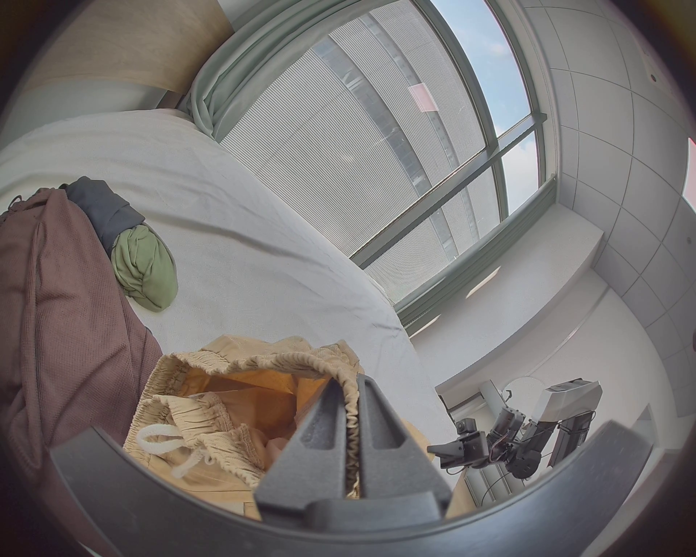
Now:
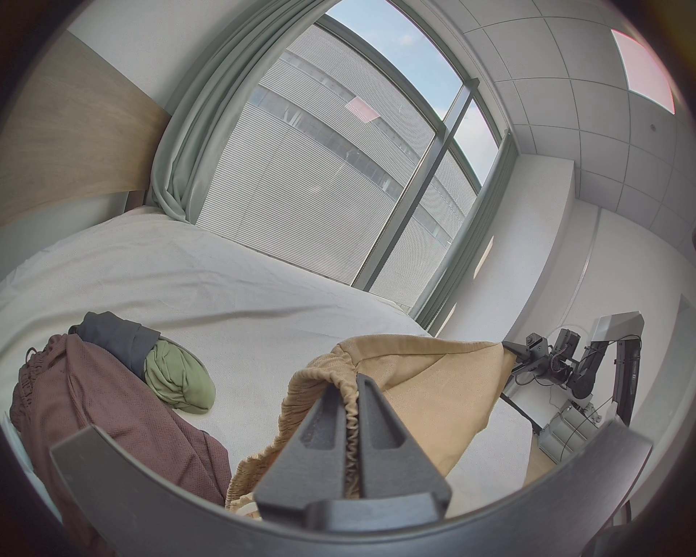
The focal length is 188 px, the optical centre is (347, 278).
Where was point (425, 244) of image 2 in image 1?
[434, 246]
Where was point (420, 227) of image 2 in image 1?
[433, 231]
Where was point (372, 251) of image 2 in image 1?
[382, 233]
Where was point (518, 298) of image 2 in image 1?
[499, 333]
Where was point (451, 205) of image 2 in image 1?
[471, 223]
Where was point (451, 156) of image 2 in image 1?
[491, 174]
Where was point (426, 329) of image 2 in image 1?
[405, 326]
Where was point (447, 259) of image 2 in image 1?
[449, 269]
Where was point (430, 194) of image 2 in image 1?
[455, 203]
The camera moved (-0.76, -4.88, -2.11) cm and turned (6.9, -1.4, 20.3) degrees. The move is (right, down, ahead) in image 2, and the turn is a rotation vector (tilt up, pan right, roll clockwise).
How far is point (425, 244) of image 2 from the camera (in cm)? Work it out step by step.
In image 1: (434, 246)
Lens distortion: small
Without the rotation = (434, 246) rotated by (-6.9, 1.4, -20.3) degrees = (425, 240)
Shift in y = 240 − 244 = -4 px, too small to triangulate
Estimated depth ≈ 169.8 cm
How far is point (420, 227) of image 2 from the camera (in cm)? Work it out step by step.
In image 1: (433, 231)
Lens distortion: small
Without the rotation = (433, 231) rotated by (-6.9, 1.4, -20.3) degrees = (418, 227)
Shift in x = 418 − 420 = -2 px, too small to triangulate
Estimated depth ≈ 159.1 cm
